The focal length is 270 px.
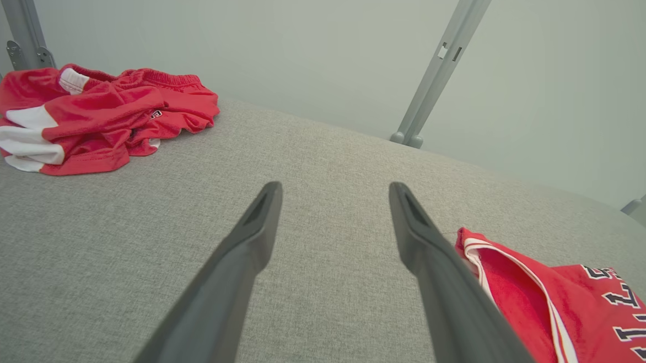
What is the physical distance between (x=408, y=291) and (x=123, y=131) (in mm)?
306

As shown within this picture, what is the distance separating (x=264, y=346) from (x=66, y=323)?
0.12 m

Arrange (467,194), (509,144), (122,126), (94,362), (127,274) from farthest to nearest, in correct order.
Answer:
(509,144), (467,194), (122,126), (127,274), (94,362)

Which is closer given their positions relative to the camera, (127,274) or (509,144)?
(127,274)

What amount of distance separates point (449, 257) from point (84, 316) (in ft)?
0.71

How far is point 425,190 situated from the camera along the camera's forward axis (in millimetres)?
344

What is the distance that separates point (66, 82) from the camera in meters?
0.26

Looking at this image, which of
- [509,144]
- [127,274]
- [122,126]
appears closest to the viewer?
[127,274]

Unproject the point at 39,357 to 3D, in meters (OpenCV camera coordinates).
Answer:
(-0.162, 0.101, 0.146)

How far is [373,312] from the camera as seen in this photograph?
21.3cm

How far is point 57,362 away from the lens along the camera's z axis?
0.15 m

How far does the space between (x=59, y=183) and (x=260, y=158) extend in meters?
0.18

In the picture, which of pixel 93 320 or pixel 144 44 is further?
pixel 144 44

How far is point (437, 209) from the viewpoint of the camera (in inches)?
12.69

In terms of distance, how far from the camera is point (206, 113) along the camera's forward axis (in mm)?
336

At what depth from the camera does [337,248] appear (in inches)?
9.75

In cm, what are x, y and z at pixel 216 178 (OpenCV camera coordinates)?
(-10.7, -0.3, 27.3)

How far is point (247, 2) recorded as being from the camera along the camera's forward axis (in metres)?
0.56

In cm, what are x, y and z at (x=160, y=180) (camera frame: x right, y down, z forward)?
(-15.3, -0.1, 25.5)

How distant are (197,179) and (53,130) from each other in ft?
0.41

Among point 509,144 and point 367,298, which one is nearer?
point 367,298

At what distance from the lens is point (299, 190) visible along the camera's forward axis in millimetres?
289

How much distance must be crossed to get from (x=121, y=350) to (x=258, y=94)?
2.083 ft
